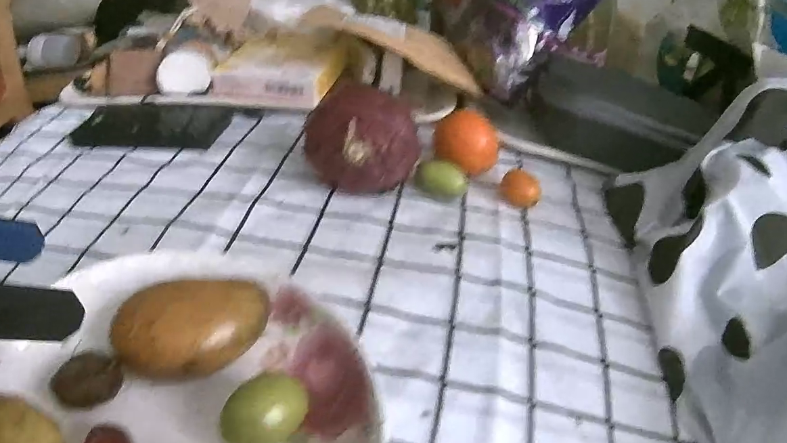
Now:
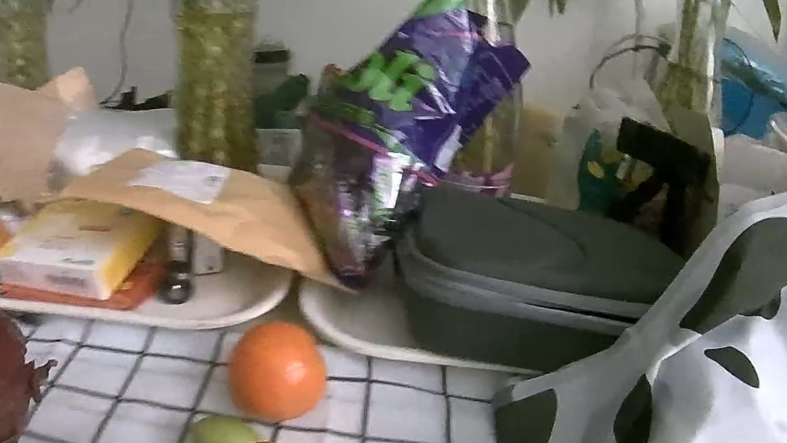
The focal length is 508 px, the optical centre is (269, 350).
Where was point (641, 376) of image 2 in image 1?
[696, 168]
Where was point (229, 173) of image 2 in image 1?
[405, 25]
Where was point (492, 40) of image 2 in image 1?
out of view
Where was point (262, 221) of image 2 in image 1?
[439, 58]
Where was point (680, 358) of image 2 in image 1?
[720, 157]
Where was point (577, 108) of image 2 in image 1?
[656, 17]
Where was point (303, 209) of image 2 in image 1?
[462, 56]
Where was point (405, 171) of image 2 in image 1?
[538, 35]
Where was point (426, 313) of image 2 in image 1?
[554, 126]
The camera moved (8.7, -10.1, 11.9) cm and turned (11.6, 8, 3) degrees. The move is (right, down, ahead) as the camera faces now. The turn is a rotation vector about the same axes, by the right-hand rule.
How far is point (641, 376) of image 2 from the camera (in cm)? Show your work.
In image 1: (696, 168)
Lens distortion: too large to triangulate
Depth ≈ 18.8 cm
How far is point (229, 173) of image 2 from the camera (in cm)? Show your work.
In image 1: (405, 25)
Lens distortion: too large to triangulate
Depth ≈ 36.5 cm
